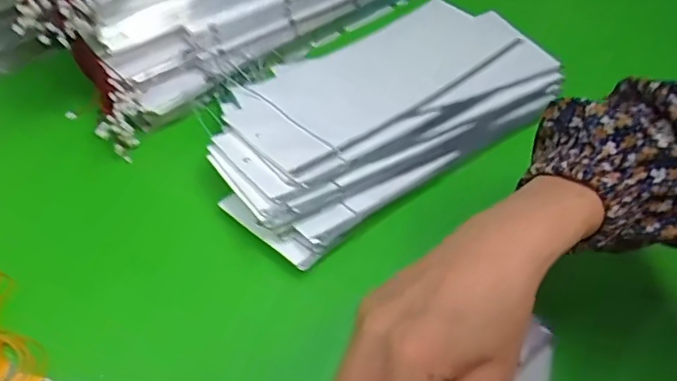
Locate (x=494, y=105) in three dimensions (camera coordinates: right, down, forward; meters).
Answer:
(0.136, -0.075, 0.503)

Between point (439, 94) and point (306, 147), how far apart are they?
0.442 ft

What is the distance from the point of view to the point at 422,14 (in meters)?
0.56

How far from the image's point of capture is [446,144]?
1.583 feet

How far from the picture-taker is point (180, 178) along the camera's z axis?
0.54 m

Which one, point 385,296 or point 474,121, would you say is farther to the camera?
point 474,121

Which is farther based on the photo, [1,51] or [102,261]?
[102,261]

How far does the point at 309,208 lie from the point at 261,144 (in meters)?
0.07

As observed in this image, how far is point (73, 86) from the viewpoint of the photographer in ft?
1.69

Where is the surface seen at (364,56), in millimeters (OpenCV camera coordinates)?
(24, -129, 549)

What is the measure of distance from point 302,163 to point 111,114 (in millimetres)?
167

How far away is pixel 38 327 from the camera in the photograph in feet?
1.91

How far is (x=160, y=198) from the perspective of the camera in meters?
0.55

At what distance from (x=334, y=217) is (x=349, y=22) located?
25.4 centimetres

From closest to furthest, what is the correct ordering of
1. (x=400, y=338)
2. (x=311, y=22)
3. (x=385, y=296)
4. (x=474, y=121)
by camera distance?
(x=400, y=338) → (x=385, y=296) → (x=474, y=121) → (x=311, y=22)

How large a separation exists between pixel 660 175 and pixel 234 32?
1.207ft

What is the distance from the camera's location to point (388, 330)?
0.24 metres

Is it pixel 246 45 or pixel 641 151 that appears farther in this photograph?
pixel 246 45

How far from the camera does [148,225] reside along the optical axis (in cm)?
56.4

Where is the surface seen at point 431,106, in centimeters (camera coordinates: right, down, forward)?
(8.0, -7.3, 49.8)

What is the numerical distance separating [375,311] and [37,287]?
0.46 metres

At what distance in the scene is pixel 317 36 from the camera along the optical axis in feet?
1.88

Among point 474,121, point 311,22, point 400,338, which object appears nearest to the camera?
point 400,338
